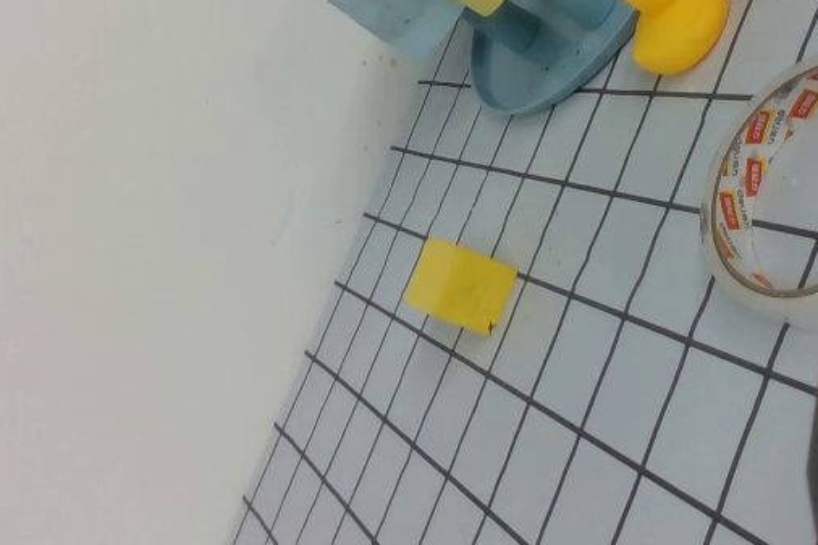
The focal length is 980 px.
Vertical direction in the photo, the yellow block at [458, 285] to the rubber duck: up.
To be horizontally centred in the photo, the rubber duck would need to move left.
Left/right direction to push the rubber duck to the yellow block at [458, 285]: left.
